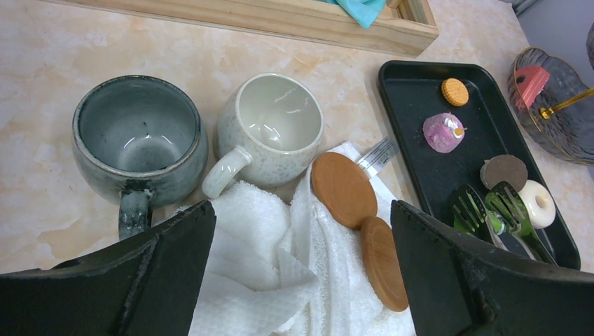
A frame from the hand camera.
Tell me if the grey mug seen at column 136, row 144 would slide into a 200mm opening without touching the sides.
Yes.
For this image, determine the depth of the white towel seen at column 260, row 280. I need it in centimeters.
21.5cm.
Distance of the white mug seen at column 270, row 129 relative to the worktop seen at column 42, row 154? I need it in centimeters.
20.4cm.
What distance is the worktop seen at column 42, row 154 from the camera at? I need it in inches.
10.1in.
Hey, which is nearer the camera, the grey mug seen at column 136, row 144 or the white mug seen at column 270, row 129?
The grey mug.
